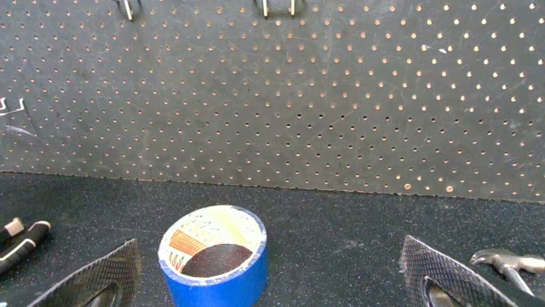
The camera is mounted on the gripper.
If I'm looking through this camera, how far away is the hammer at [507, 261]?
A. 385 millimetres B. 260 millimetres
B
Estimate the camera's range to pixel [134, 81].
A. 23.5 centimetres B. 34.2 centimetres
B
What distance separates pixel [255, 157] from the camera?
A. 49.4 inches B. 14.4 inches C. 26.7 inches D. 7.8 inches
B
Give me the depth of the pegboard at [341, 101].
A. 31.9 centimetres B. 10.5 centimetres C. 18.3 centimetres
A
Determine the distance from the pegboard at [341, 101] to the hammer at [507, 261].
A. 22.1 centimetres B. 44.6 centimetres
A
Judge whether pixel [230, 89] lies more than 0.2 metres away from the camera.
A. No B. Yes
B
